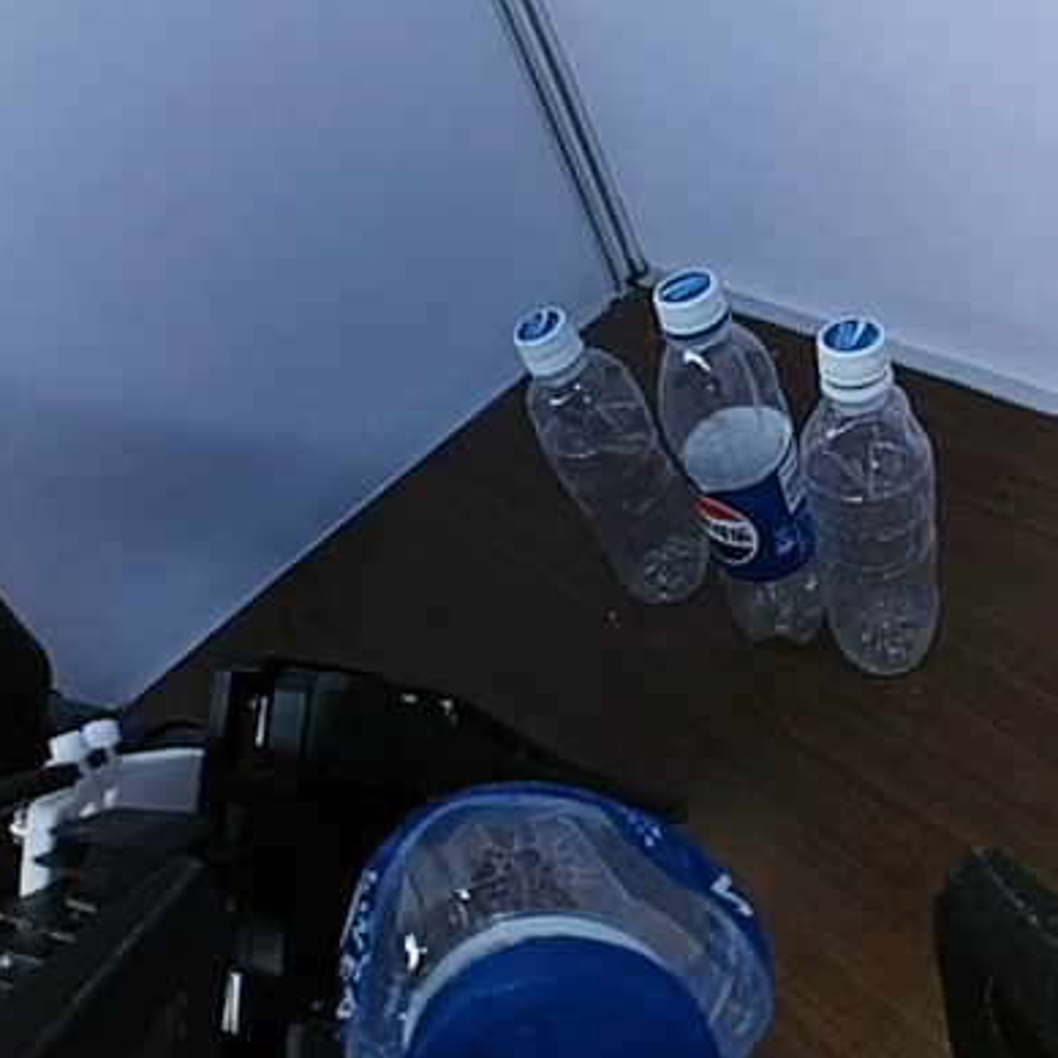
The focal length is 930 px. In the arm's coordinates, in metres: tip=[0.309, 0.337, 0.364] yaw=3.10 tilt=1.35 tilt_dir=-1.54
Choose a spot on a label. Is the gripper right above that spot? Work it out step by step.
Label: pixel (760, 529)
Going straight down, the gripper lands at: (604, 939)
Offset right in the image ≈ 0.014 m
Offset up in the image ≈ 0.293 m
Image right, in the arm's axes = (cos(yaw), sin(yaw)) = (cos(3.10), sin(3.10)) = (-0.999, 0.042)
Image up, in the arm's axes = (-sin(yaw), cos(yaw)) = (-0.042, -0.999)
Move = offset right * image right + offset up * image up = 0.014 * (-0.999, 0.042) + 0.293 * (-0.042, -0.999) = (-0.026, -0.292) m
Target = tip + move = (0.309, 0.337) + (-0.026, -0.292) = (0.283, 0.045) m
Length of the move = sqrt((-0.026)^2 + (-0.292)^2) = 0.293 m
Lined up (within 0.02 m)? 0.293 >= 0.02, so no
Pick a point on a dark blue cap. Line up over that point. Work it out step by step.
Dark blue cap: pixel (553, 1010)
Going straight down, the gripper lands at: (604, 939)
Offset right in the image ≈ 0.001 m
Offset up in the image ≈ -0.015 m
Image right, in the arm's axes = (cos(yaw), sin(yaw)) = (cos(3.10), sin(3.10)) = (-0.999, 0.042)
Image up, in the arm's axes = (-sin(yaw), cos(yaw)) = (-0.042, -0.999)
Move = offset right * image right + offset up * image up = 0.001 * (-0.999, 0.042) + (-0.015) * (-0.042, -0.999) = (0.000, 0.015) m
Target = tip + move = (0.309, 0.337) + (0.000, 0.015) = (0.309, 0.352) m
Length of the move = sqrt(0.000^2 + 0.015^2) = 0.015 m
Lined up already (within 0.02 m)? 0.015 < 0.02, so yes
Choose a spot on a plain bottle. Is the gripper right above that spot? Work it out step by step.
Plain bottle: pixel (868, 452)
Going straight down, the gripper lands at: (604, 939)
Offset right in the image ≈ 0.070 m
Offset up in the image ≈ 0.260 m
Image right, in the arm's axes = (cos(yaw), sin(yaw)) = (cos(3.10), sin(3.10)) = (-0.999, 0.042)
Image up, in the arm's axes = (-sin(yaw), cos(yaw)) = (-0.042, -0.999)
Move = offset right * image right + offset up * image up = 0.070 * (-0.999, 0.042) + 0.260 * (-0.042, -0.999) = (-0.081, -0.257) m
Target = tip + move = (0.309, 0.337) + (-0.081, -0.257) = (0.228, 0.080) m
Length of the move = sqrt((-0.081)^2 + (-0.257)^2) = 0.269 m
Lined up (within 0.02 m)? 0.269 >= 0.02, so no
